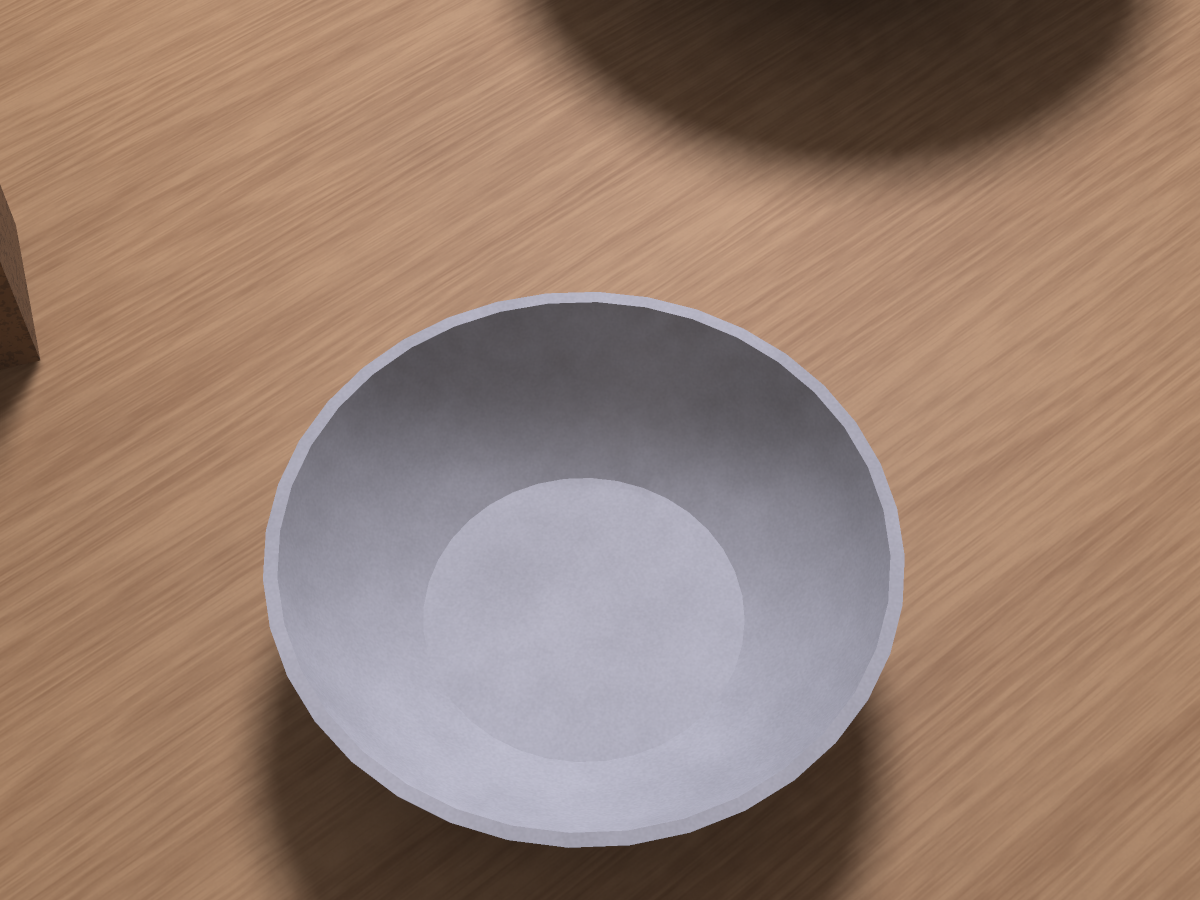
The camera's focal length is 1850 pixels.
Distance from the bowl seen at 583,569 to the spot at 276,397?
(A) 7 in
(B) 15 in
(C) 2 in
(D) 4 in
Answer:
(D)
Guess how far the bowl seen at 583,569 is from the lens.
(A) 28 in
(B) 17 in
Answer:
(B)
Along the viewing direction, how far away is the spot at 428,549?
(A) 17 in
(B) 25 in
Answer:
(A)
I'm trying to tell which is farther from the camera, the spot at 1118,410 or the spot at 795,719.
(A) the spot at 1118,410
(B) the spot at 795,719
Answer:
(A)
What's the distance from my viewpoint to the spot at 1157,655?
(A) 31 in
(B) 16 in
(C) 59 in
Answer:
(B)
